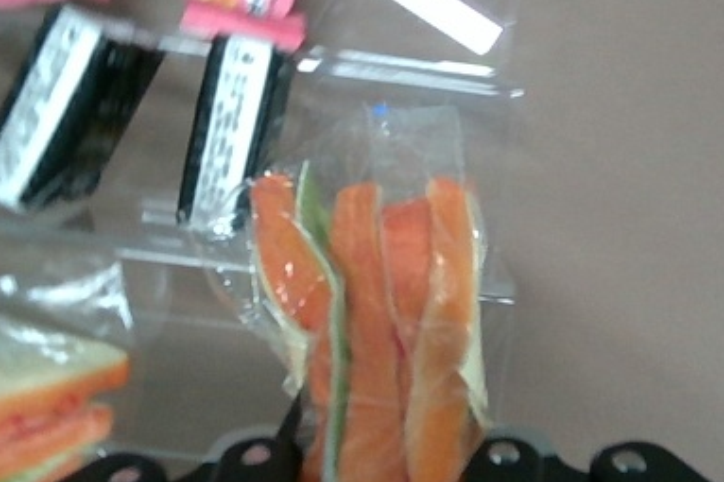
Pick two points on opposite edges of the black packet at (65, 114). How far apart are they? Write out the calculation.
True size ≈ 4.5 cm
Edges: (14, 88), (118, 141)
Size in pixels = √((118 − 14)² + (141 − 88)²) = 117 px
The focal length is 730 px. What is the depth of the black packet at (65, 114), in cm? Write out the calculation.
Distance from the camera = focal length × true size ÷ size in pixels = 730 × 4.5 ÷ 117 = 28.1 cm
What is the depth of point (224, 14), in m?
0.348
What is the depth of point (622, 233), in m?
0.426
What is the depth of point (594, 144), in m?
0.423
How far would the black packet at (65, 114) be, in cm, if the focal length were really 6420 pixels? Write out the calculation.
Distance from the camera = focal length × true size ÷ size in pixels = 6420 × 4.5 ÷ 117 = 246.9 cm
